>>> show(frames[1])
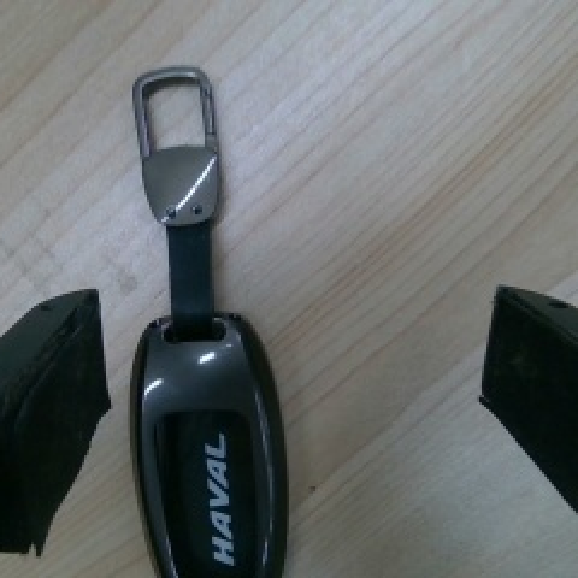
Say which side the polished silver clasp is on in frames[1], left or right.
Left
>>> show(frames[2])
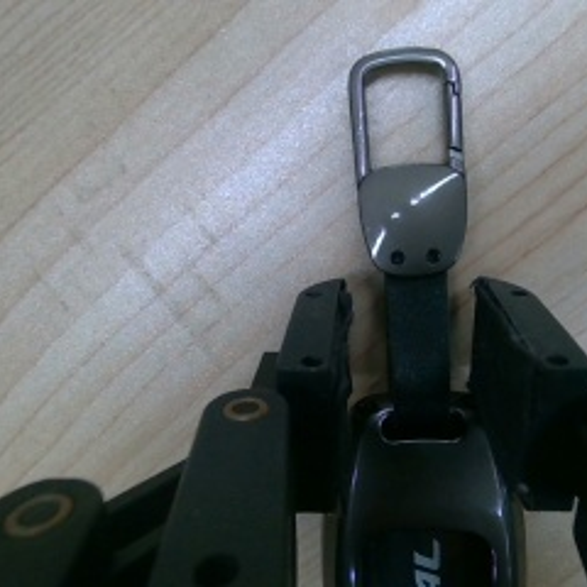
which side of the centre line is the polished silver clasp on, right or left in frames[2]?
Right
